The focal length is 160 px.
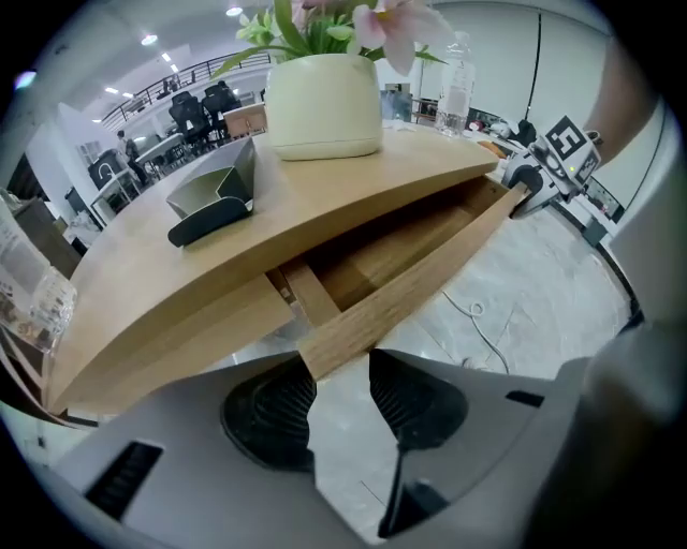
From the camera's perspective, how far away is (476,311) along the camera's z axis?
19.24 inches

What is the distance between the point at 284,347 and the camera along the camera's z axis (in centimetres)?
50.1

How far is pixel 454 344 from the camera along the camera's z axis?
0.435 m

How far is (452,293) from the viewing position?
53.8 cm

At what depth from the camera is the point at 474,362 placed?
1.266 feet

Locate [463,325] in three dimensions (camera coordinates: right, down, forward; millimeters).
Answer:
(422, 184, 467)

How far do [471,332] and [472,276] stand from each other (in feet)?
0.845

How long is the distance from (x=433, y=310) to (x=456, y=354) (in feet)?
0.543

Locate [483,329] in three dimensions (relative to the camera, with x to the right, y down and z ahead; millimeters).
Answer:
(506, 205, 448)

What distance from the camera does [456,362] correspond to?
40.2 cm

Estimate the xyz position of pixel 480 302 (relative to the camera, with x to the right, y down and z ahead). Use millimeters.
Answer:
(535, 118, 504)

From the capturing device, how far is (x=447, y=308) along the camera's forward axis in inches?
19.97

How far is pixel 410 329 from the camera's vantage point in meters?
0.480

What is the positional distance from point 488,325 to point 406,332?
0.334 metres

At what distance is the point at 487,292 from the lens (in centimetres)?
52.7
